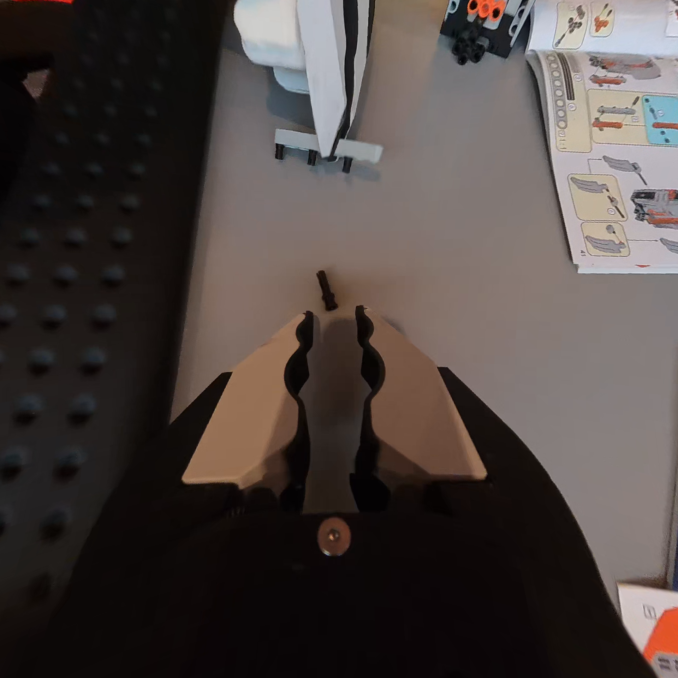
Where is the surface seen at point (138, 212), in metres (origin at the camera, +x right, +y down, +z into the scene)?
(-0.108, -0.068, 0.153)

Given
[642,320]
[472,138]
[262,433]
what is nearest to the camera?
[262,433]

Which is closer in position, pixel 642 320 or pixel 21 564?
pixel 21 564

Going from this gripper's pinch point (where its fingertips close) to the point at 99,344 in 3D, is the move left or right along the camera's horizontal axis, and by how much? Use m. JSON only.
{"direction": "left", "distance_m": 0.111}

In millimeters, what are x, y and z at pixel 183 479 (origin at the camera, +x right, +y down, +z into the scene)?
(-34, 31, 63)

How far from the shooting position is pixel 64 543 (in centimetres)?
11.3

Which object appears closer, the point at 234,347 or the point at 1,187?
the point at 234,347

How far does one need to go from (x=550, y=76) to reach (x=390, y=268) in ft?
0.620

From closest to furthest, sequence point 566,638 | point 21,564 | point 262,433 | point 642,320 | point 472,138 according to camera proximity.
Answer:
point 566,638, point 262,433, point 21,564, point 642,320, point 472,138

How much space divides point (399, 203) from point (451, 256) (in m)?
0.048

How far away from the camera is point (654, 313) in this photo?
0.555 feet

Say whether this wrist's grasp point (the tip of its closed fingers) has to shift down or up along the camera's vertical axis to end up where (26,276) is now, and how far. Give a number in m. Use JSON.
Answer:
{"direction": "up", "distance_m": 0.018}

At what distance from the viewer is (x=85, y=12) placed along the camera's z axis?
0.624 feet

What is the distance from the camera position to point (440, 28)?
0.725 ft

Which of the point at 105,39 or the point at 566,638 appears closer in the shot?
the point at 566,638

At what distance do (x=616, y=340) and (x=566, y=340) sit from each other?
29 mm

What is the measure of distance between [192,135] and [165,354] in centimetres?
13.8

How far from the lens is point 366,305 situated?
16.5cm

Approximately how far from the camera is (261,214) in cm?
17.9

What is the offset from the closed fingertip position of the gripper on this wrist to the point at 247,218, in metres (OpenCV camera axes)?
(-0.055, -0.062, 0.024)

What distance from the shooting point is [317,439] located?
146 mm

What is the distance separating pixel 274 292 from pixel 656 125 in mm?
290

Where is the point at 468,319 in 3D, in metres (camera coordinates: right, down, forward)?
(0.075, -0.012, 0.165)

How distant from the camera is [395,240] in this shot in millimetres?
177

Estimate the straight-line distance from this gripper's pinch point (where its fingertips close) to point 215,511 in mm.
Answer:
109

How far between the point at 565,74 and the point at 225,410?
1.017ft

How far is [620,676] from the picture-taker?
0.039 metres
